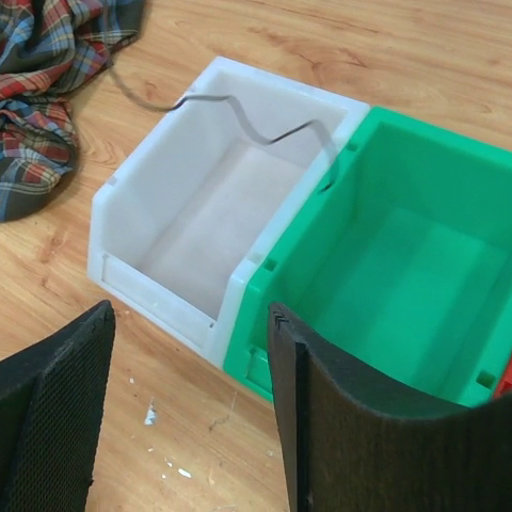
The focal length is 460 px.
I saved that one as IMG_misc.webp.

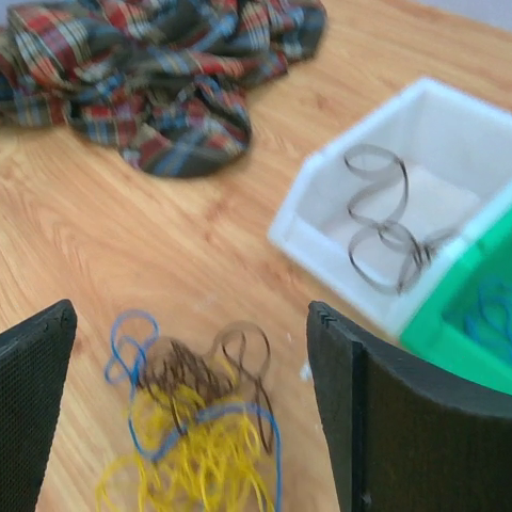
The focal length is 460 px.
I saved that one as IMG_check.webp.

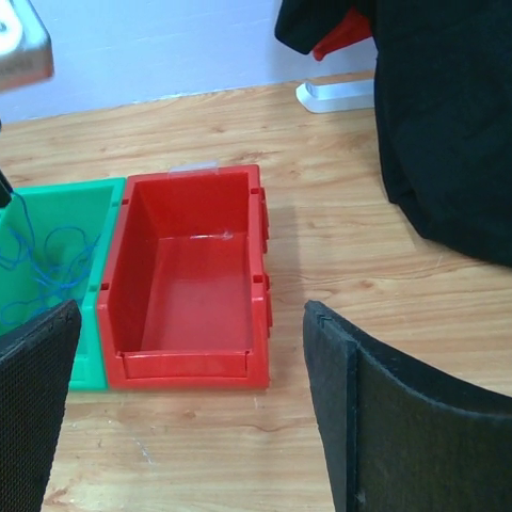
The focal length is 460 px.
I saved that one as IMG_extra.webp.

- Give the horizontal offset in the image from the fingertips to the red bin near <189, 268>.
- Close to 15 millimetres to the left.
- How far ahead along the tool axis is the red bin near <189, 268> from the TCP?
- Approximately 190 millimetres.
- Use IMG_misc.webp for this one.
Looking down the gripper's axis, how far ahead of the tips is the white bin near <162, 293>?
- 87 millimetres or so.
